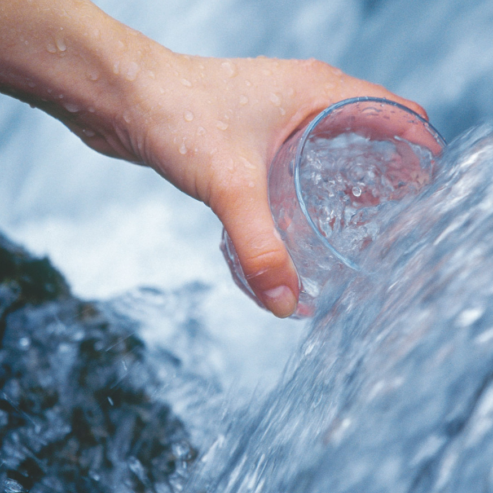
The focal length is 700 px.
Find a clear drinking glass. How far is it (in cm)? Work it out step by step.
Position in the image: (342, 187)
Edge pixels: (253, 299), (405, 108)
Span in pixels = √((405 - 253)² + (299 - 108)²) = 244 px
Actual span ≈ 9.8 cm
Depth = focal length × actual span / span in pixels = 700 × 9.8 / 244 = 28.1 cm
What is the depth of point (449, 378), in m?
0.188
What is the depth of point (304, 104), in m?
0.312
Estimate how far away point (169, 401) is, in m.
0.373
